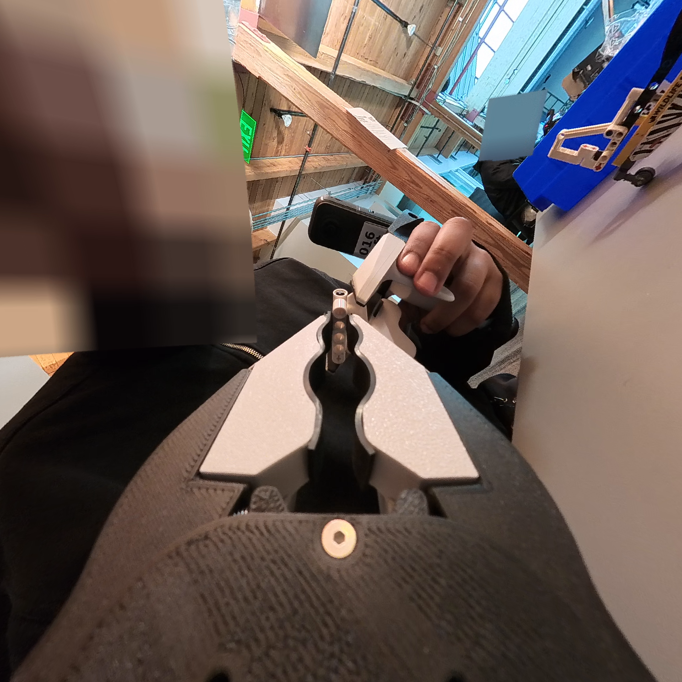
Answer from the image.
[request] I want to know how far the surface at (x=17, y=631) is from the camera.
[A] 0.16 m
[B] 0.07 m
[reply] A
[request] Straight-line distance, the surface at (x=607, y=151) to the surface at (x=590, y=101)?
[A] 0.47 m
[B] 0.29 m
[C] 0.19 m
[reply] C
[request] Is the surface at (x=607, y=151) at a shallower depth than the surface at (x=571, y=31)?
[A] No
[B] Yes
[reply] B
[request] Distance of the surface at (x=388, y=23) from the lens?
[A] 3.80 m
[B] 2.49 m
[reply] A
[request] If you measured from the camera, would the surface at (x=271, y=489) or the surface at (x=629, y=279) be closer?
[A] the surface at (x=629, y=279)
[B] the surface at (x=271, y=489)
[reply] B
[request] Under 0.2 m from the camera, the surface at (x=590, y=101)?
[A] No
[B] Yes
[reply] A
